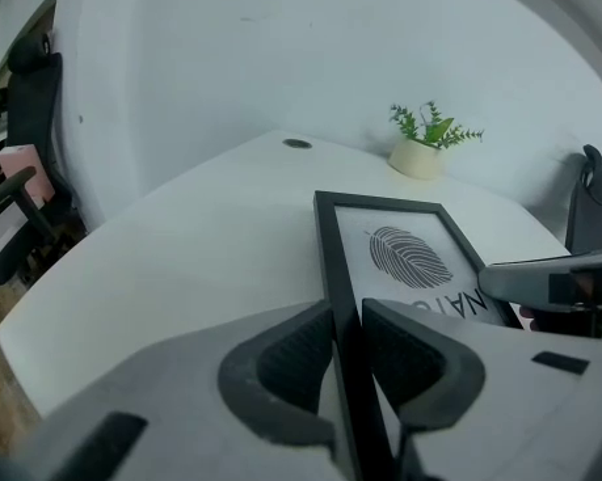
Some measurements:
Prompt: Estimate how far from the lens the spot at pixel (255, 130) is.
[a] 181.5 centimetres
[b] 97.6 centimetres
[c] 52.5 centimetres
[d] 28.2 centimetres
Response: c

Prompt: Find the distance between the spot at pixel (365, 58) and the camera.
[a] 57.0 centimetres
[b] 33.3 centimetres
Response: b

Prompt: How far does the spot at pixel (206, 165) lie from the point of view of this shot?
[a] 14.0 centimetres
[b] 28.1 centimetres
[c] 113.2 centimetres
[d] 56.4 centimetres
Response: b

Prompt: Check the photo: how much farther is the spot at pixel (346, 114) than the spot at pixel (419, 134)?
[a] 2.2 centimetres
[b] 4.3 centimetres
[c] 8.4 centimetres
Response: c

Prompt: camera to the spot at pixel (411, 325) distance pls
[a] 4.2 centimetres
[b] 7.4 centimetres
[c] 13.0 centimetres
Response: b

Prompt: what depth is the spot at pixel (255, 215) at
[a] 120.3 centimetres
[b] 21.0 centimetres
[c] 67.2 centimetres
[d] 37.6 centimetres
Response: b

